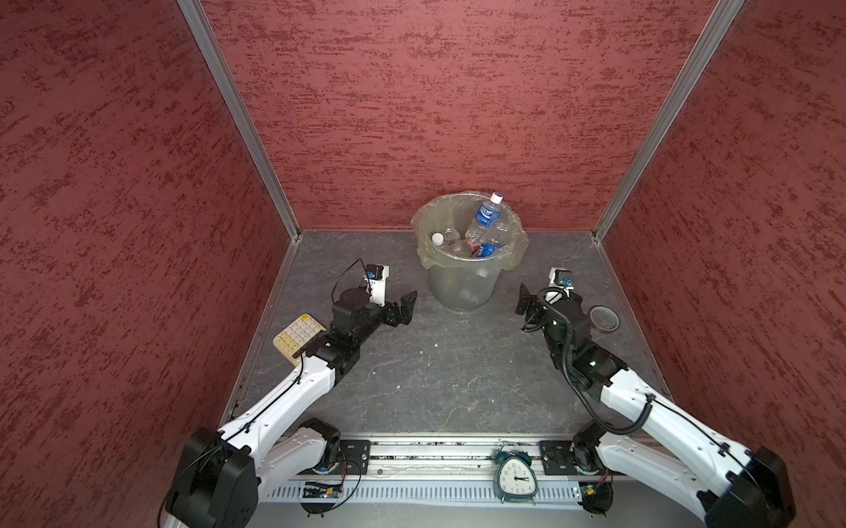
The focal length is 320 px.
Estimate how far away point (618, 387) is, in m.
0.53
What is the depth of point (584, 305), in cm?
103.6
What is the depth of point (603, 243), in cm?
127.3
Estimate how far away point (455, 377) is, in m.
0.88
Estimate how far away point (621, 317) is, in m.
1.01
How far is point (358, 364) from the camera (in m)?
0.91
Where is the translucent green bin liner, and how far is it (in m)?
(465, 227), 0.972 m
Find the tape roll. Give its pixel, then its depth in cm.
(603, 319), 100.3 cm
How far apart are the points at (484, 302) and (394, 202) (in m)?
0.48
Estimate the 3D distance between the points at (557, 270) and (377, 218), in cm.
75.8
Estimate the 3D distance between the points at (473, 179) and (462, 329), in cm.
50.0
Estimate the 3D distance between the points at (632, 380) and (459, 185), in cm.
77.0
